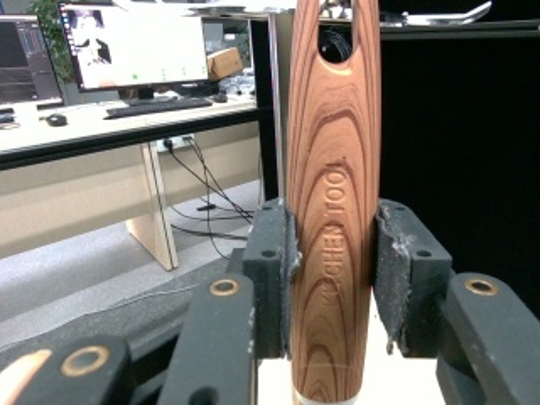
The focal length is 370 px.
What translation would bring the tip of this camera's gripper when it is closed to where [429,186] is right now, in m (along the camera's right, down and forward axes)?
(0.478, -0.057, 0.990)

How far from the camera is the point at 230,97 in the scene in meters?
1.867

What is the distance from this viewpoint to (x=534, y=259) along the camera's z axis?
0.913m

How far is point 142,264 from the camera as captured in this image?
1.907 meters

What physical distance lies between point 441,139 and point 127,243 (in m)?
1.717

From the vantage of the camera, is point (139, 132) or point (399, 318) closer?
point (399, 318)

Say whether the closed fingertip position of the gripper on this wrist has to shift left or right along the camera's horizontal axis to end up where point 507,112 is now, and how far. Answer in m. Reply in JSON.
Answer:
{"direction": "right", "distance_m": 0.580}

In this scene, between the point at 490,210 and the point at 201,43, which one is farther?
the point at 201,43

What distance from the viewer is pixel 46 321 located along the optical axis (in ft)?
5.103

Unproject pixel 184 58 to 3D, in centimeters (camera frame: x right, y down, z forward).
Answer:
(-41.9, -71.7, 185.5)

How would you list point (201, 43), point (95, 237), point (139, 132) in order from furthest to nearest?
point (95, 237)
point (201, 43)
point (139, 132)

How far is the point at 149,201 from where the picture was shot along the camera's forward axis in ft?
5.453

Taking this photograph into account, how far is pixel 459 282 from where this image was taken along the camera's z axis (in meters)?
0.072

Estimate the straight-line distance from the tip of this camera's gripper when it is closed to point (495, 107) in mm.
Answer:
993

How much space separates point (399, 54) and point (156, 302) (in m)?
1.344

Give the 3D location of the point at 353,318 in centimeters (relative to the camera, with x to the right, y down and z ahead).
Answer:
(2.5, 3.5, 10.9)

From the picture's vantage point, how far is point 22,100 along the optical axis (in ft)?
5.282

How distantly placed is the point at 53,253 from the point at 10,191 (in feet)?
2.596

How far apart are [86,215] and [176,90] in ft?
2.496

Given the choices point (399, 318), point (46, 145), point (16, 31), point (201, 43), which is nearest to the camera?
point (399, 318)

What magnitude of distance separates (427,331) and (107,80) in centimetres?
192.1

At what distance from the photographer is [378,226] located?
10.1 centimetres

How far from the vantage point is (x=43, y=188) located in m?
1.411

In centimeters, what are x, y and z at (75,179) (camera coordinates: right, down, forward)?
(-74.2, -8.7, 146.4)

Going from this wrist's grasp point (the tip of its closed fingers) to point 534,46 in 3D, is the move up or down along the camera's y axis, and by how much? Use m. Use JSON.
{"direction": "up", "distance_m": 0.369}

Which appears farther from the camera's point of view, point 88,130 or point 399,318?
point 88,130

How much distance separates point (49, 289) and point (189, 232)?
2.341 ft
